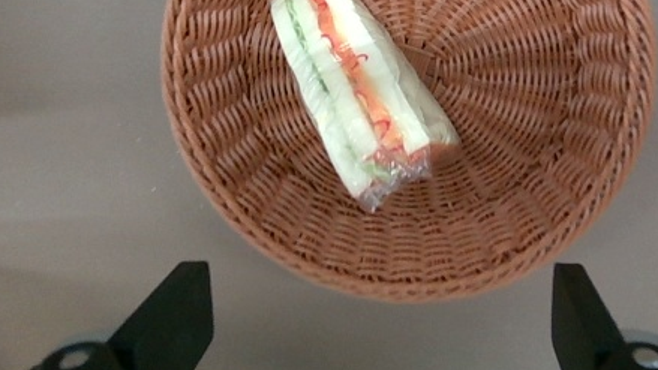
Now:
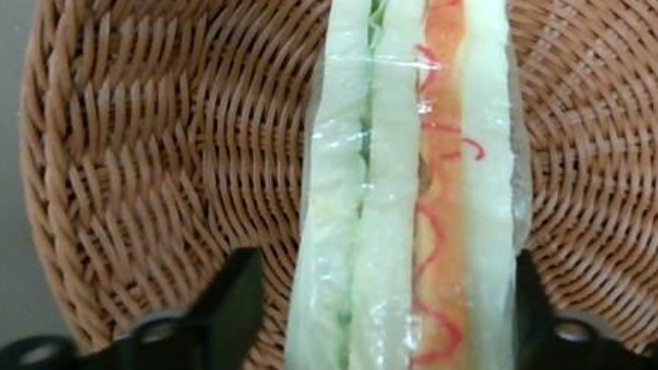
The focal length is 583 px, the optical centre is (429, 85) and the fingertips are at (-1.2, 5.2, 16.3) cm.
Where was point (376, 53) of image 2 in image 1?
[308, 50]
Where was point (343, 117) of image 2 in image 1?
[309, 82]
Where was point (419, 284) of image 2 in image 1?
[369, 117]
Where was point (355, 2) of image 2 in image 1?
[289, 38]
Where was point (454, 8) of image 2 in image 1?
[326, 9]
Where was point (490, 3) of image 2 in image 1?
out of view
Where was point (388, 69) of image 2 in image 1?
[316, 52]
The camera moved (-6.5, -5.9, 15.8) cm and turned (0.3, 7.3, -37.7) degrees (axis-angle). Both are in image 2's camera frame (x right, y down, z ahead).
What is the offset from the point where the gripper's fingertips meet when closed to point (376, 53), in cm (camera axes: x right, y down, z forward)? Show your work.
Same point in image 1: (308, 50)
Lens distortion: small
With the camera's turn undone = (308, 50) rotated by (-0.3, -7.3, 37.7) degrees = (281, -41)
Parallax in x = 281 - 376 = -95 px
Pixels from centre = 281 - 429 = -148 px
Depth = (focal length * move right - pixels from centre * move ahead) / parallax = (583 * (-6.5) - (-148) * 15.8) / (-95) = (-3789.5 - (-2338.4)) / (-95) = -1451.1 / (-95) = 15.3 cm
Right of the camera = (x - centre x) * depth / focal length = (376 - 429) * 15.3 / 583 = -1.4 cm
Down from the camera = (y - centre y) * depth / focal length = (53 - 85) * 15.3 / 583 = -0.8 cm
From the fingertips = (right, down, depth) - fingertips = (-1.4, -0.8, 15.3) - (-1.2, 5.2, 16.3) = (-0.2, -6.0, -1.0) cm
Between the fingers? no
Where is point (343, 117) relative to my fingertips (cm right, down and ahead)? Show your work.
Same point in image 1: (309, 82)
Lens distortion: small
With the camera's turn undone = (309, 82) rotated by (-0.3, -7.3, 37.7) degrees = (262, -14)
Parallax in y = -14 - 117 = -131 px
Pixels from centre = -14 - 85 = -99 px
Depth = (focal length * move down - pixels from centre * move ahead) / parallax = (583 * (-5.9) - (-99) * 15.8) / (-131) = (-3439.7 - (-1564.2)) / (-131) = -1875.5 / (-131) = 14.3 cm
Right of the camera = (x - centre x) * depth / focal length = (343 - 429) * 14.3 / 583 = -2.1 cm
Down from the camera = (y - centre y) * depth / focal length = (117 - 85) * 14.3 / 583 = 0.8 cm
From the fingertips = (right, down, depth) - fingertips = (-2.1, 0.8, 14.3) - (-1.2, 5.2, 16.3) = (-0.9, -4.4, -2.0) cm
Between the fingers? no
